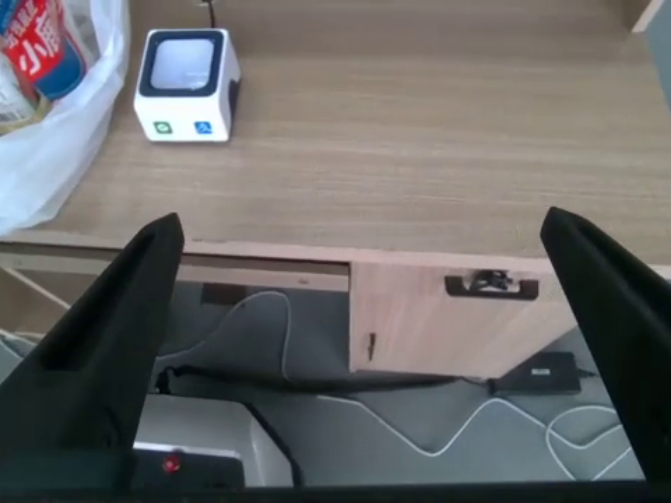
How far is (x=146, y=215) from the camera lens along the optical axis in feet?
1.553

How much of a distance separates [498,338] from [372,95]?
17.66 inches

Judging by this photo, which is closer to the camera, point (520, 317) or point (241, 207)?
point (241, 207)

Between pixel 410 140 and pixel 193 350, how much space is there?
2.613 feet

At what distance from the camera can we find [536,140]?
0.516 metres

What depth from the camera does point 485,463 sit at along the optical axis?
3.428 ft

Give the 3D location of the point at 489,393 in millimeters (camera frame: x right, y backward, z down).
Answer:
(374, -1116, 345)

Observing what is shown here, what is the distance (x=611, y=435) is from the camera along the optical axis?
108.2 cm

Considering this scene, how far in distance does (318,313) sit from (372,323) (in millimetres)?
423

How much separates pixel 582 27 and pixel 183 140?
523 mm

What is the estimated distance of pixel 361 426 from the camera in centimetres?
107.0

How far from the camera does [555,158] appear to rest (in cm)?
50.8

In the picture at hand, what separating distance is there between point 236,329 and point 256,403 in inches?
7.15

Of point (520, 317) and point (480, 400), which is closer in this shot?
point (520, 317)

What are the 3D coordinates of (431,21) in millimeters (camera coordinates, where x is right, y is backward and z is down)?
(125, -598, -301)

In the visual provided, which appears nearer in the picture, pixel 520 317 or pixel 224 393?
pixel 520 317

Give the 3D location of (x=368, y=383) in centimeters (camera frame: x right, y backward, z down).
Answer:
(7.9, -111.1, 32.1)

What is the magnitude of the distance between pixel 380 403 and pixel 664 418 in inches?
41.96

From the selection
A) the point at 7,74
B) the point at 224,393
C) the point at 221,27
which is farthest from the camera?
the point at 224,393

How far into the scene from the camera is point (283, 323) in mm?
1114

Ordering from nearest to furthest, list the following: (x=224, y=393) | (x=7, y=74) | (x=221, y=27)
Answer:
(x=7, y=74), (x=221, y=27), (x=224, y=393)

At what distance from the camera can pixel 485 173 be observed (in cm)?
49.6

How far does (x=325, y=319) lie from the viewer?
1.120 m
